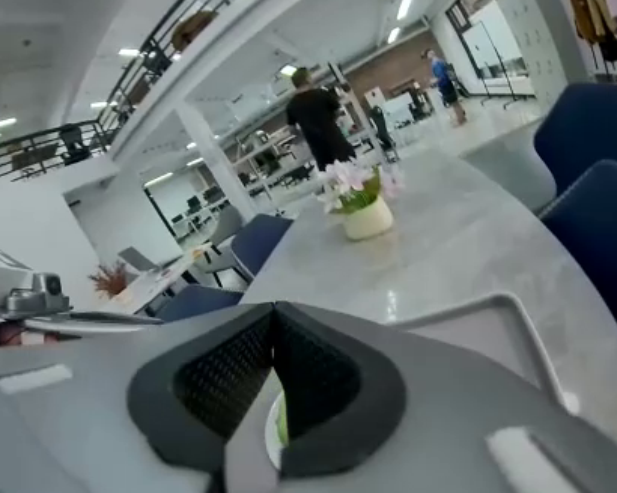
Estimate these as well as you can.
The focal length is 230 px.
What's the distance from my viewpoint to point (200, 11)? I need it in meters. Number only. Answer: 1.92
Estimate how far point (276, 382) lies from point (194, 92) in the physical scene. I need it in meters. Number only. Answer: 3.70
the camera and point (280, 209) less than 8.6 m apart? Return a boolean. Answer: true
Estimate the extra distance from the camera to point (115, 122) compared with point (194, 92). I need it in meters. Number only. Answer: 0.91
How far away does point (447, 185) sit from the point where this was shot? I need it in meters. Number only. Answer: 0.58
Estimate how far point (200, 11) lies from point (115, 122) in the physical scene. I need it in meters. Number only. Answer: 3.35
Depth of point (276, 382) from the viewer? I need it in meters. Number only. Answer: 0.34
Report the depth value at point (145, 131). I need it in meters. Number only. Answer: 2.98
